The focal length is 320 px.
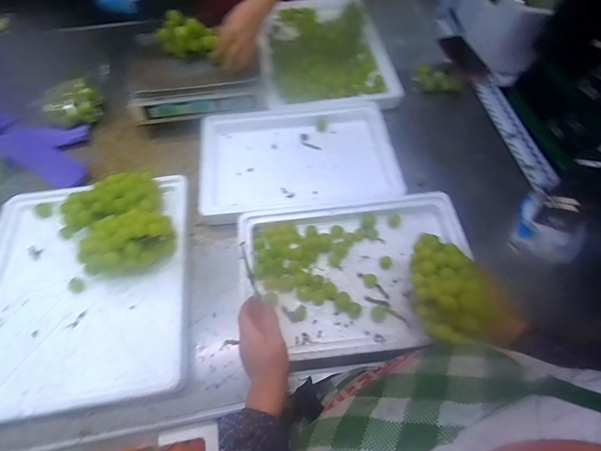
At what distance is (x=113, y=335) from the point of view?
55.9 cm

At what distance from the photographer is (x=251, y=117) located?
805 millimetres

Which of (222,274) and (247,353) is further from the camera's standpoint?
(222,274)

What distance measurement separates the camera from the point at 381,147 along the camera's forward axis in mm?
744

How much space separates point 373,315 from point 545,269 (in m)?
0.366

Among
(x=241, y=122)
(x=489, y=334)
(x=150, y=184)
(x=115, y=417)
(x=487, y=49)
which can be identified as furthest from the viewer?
(x=487, y=49)

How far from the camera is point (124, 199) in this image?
0.613 metres

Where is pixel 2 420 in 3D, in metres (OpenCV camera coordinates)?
(-0.458, 0.300, 0.487)

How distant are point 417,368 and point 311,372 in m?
0.258

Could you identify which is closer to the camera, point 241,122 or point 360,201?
point 360,201

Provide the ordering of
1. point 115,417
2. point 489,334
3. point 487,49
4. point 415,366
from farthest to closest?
1. point 487,49
2. point 115,417
3. point 489,334
4. point 415,366

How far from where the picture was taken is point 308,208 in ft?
2.224

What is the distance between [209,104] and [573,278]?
0.871 metres

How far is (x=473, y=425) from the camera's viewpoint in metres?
0.238

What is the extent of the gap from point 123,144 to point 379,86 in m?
0.679

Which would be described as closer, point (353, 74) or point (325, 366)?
point (325, 366)

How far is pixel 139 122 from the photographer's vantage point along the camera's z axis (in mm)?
774

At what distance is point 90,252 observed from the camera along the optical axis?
0.559 metres

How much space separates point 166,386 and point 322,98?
2.402ft

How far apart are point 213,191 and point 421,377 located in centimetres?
54.7

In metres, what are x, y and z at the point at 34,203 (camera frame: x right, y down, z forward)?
(-0.562, -0.046, 0.668)

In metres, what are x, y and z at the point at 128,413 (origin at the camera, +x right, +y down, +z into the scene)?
(-0.285, 0.312, 0.525)

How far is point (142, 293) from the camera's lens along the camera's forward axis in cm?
59.5
